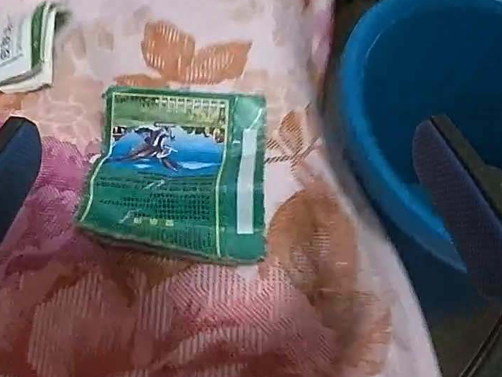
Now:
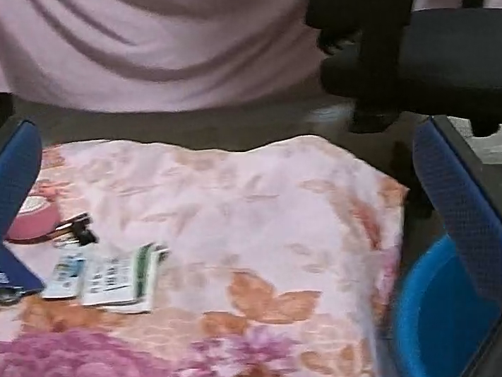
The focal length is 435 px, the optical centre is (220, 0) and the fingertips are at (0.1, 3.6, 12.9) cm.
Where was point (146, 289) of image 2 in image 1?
[44, 54]
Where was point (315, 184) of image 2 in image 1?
out of view
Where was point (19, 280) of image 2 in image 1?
out of view
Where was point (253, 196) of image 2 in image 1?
out of view
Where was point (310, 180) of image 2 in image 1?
out of view
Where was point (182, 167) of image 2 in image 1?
out of view
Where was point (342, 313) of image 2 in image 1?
[280, 70]
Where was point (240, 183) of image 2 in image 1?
out of view
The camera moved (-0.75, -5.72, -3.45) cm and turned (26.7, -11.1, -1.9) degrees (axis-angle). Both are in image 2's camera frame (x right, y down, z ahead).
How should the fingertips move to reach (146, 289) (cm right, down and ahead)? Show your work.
Match in image 1: (44, 54)
Lens distortion: too large to triangulate
Depth by eye ≈ 21.9 cm
Right of the camera ≈ -4.5 cm
Down from the camera ≈ 17.5 cm
From the fingertips = (right, down, depth) − fingertips = (-4.5, 17.5, 21.9) − (0.1, 3.6, 12.9) = (-4.6, 13.9, 9.0) cm
If I closed now, would that point be between the fingertips? no
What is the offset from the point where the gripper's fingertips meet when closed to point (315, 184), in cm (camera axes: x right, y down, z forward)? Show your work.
Match in image 1: out of view, so can't triangulate
Depth by eye ≈ 31.6 cm
Right of the camera ≈ 7.5 cm
Down from the camera ≈ 14.6 cm
From the fingertips = (right, down, depth) − fingertips = (7.5, 14.6, 31.6) − (0.1, 3.6, 12.9) = (7.4, 11.0, 18.7) cm
If I closed now, would that point be between the fingertips? no
